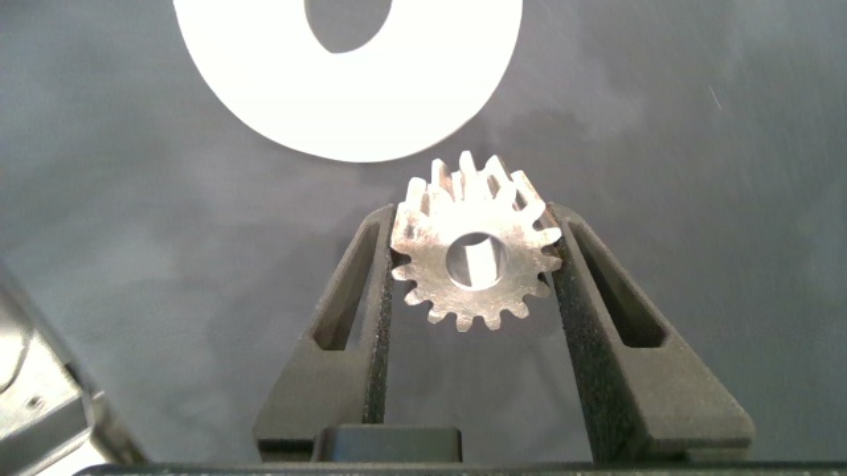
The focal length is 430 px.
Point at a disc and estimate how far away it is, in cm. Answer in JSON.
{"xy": [252, 79], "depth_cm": 18.9}
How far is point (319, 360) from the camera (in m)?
0.073
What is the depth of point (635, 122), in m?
0.192
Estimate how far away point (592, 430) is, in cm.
8.5
